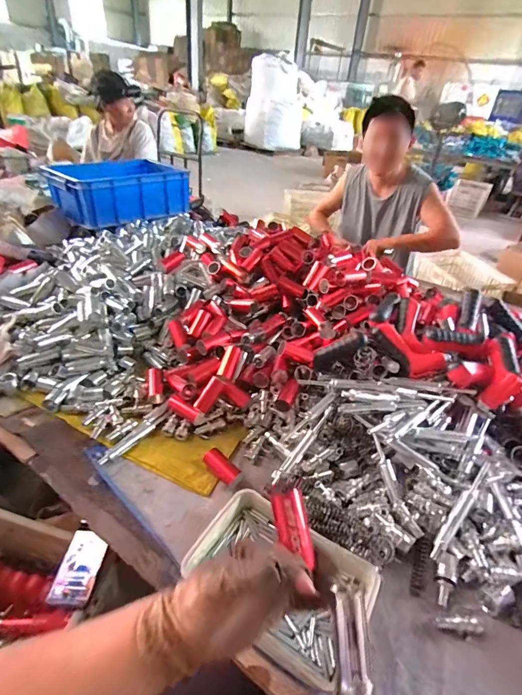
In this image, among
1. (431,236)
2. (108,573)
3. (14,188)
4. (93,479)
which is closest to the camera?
(93,479)

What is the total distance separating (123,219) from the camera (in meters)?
1.190

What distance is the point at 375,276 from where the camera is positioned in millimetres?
804

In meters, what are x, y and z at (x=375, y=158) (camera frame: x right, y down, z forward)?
(0.416, -0.691, 1.356)

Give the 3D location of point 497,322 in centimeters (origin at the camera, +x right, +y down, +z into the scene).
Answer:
(49.4, -5.2, 77.7)

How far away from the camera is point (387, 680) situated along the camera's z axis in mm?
386

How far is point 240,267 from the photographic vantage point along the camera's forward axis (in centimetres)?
87.9

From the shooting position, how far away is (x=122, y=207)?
3.812 ft

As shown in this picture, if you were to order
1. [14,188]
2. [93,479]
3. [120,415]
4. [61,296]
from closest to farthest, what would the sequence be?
[93,479] < [120,415] < [61,296] < [14,188]

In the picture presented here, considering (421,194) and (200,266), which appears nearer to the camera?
(200,266)

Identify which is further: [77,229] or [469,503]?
[77,229]

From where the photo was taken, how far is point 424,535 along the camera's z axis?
0.502 m

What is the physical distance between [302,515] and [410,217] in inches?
58.42

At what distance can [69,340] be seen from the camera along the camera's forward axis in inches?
29.32

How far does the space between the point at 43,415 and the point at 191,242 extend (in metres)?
0.560

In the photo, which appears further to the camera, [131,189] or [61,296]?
[131,189]

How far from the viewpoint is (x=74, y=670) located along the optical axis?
30.2cm

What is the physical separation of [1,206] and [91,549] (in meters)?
0.980

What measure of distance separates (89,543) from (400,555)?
0.593 m

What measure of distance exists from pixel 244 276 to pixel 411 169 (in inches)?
38.81

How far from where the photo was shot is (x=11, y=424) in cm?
63.4

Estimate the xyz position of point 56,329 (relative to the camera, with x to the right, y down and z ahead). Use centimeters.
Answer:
(-41.6, -3.6, 75.7)

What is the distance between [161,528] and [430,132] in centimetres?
272.2
